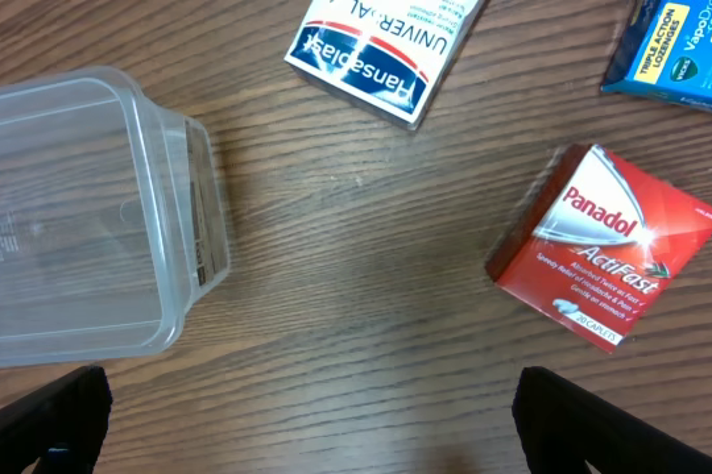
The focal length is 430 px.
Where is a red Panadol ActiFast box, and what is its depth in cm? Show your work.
Location: (607, 250)
Edges: (556, 321), (645, 173)
Apparent size = sqrt((645 - 556)^2 + (321 - 173)^2) = 173 px
Actual size ≈ 8.5 cm
Depth = focal length * actual size / apparent size = 430 * 8.5 / 173 = 21.1 cm
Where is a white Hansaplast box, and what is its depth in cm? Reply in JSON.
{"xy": [383, 46], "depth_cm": 21.9}
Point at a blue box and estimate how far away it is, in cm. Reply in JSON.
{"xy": [678, 54], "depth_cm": 19.9}
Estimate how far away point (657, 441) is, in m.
0.060
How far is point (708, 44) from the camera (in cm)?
19.6
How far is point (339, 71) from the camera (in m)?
0.225
